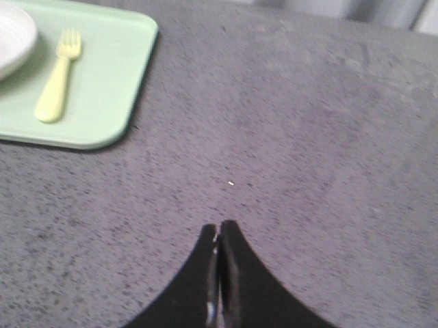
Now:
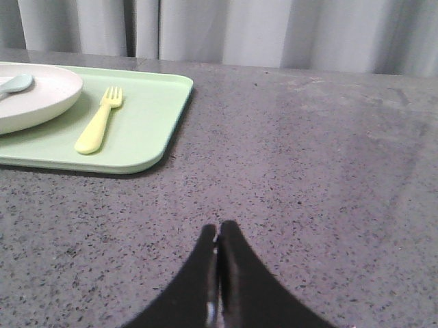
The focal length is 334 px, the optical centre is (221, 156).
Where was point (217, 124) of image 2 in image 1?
[181, 85]
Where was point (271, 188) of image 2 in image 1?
[226, 168]
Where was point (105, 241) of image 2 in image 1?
[73, 225]
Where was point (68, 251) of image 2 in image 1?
[40, 236]
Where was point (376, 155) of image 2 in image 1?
[326, 130]
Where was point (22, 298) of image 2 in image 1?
[3, 282]
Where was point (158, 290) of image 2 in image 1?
[122, 274]
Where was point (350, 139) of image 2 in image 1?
[306, 109]
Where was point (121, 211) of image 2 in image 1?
[86, 192]
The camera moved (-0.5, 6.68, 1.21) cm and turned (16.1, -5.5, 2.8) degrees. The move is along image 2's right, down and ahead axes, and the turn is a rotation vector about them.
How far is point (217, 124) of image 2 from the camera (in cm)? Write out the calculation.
Match in image 1: (181, 85)
Lens distortion: small
With the camera's turn undone = (181, 85) rotated by (-16.1, 5.5, -2.8) degrees = (213, 181)
Shift in y = 181 - 124 = 57 px
Pixels from centre = 181 - 156 = 25 px
Depth = (focal length * move down - pixels from centre * move ahead) / shift = (334 * 6.68 - 25 * 1.21) / 57 = (2231.12 - 30.25) / 57 = 2200.87 / 57 = 38.6 cm
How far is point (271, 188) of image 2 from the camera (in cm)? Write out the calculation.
Match in image 1: (226, 168)
Lens distortion: small
With the camera's turn undone = (226, 168) rotated by (-16.1, 5.5, -2.8) degrees = (263, 265)
Shift in y = 265 - 188 = 77 px
Pixels from centre = 265 - 156 = 109 px
Depth = (focal length * move down - pixels from centre * move ahead) / shift = (334 * 6.68 - 109 * 1.21) / 77 = (2231.12 - 131.89) / 77 = 2099.23 / 77 = 27.3 cm
